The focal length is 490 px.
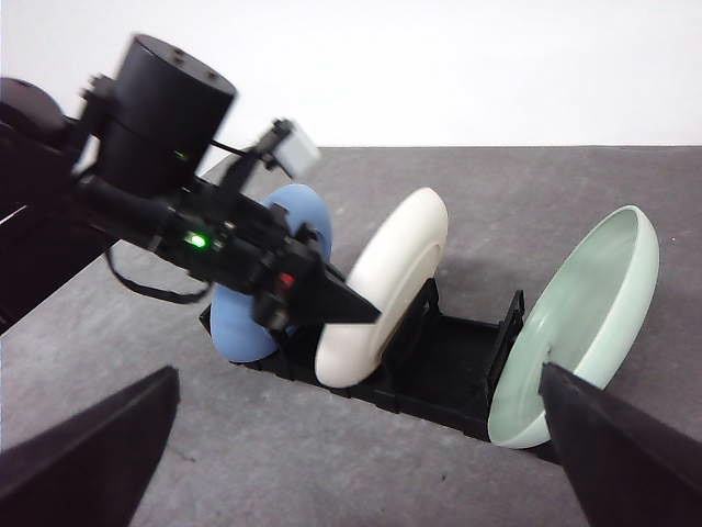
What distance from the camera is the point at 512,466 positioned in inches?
15.91

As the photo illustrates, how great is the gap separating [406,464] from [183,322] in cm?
39.7

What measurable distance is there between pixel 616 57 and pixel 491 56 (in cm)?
16.2

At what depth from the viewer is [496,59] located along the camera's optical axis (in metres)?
0.709

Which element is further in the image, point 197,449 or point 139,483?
point 197,449

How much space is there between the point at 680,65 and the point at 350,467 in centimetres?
59.5

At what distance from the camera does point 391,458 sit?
1.446 ft

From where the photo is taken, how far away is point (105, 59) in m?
1.143

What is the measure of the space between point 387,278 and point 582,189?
0.398 meters

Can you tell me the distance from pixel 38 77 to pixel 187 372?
1.176 meters

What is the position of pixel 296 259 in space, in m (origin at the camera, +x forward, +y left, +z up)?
(0.348, 0.045, 0.002)

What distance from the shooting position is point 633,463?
0.271 ft

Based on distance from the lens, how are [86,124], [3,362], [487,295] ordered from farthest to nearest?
[3,362]
[487,295]
[86,124]

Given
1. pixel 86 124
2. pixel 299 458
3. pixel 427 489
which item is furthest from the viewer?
pixel 299 458

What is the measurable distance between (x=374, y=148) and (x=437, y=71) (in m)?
0.202

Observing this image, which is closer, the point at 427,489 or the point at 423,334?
the point at 427,489

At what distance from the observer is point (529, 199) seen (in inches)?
26.21

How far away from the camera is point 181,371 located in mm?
613

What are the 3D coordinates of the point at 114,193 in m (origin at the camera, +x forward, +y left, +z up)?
(0.325, 0.160, 0.045)

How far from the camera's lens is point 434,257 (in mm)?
452

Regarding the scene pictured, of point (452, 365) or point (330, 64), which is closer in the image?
point (452, 365)

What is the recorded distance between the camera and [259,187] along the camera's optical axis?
946 mm

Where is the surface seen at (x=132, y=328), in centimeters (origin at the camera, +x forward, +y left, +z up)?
(71.7, 32.8, -9.6)
